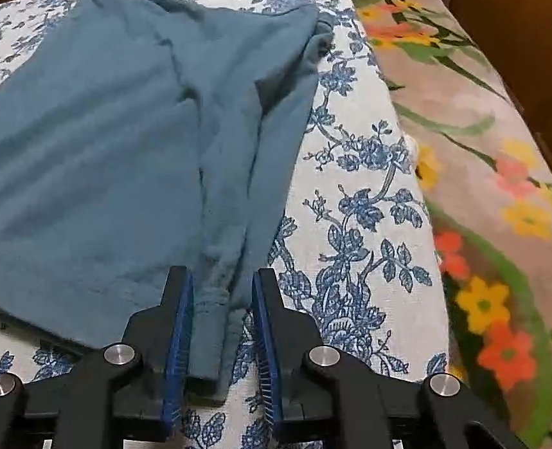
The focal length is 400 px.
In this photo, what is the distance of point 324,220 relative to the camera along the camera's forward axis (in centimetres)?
18.1

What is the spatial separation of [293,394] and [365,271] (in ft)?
0.311

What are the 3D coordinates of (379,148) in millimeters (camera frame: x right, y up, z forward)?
(56, 40, 210)

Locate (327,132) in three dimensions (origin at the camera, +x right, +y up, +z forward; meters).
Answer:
(0.029, 0.050, 0.218)

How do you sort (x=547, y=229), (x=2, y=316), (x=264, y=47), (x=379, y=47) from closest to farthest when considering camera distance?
1. (x=2, y=316)
2. (x=264, y=47)
3. (x=547, y=229)
4. (x=379, y=47)

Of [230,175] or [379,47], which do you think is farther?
[379,47]

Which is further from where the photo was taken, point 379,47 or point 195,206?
point 379,47

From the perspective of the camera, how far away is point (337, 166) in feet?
0.664

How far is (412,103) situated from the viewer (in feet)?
2.270

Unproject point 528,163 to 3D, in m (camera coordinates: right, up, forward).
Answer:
(0.440, 0.092, 0.594)

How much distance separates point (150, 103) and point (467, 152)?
1.806ft

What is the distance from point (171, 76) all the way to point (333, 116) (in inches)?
4.17

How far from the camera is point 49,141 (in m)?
0.197

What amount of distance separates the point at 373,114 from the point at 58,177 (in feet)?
0.585

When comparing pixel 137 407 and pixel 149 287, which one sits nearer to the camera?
pixel 137 407

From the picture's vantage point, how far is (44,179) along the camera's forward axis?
7.11 inches

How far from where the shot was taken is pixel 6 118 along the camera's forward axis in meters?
0.203

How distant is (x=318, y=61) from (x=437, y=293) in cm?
18.1

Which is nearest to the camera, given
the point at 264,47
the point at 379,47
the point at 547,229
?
the point at 264,47

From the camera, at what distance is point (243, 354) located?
144 millimetres

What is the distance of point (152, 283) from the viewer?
0.155 m

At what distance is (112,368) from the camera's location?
0.073 meters

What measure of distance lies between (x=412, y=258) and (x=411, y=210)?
27 millimetres
